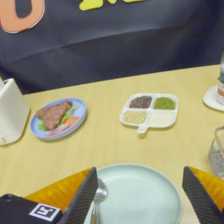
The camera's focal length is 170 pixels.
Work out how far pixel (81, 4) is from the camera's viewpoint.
643 millimetres
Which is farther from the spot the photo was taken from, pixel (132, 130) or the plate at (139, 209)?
pixel (132, 130)
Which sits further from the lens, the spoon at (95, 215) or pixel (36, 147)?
pixel (36, 147)
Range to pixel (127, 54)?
799 millimetres
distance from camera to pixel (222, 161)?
226 millimetres
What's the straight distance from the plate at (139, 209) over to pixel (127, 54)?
761 millimetres
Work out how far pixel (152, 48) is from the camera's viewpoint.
773 millimetres
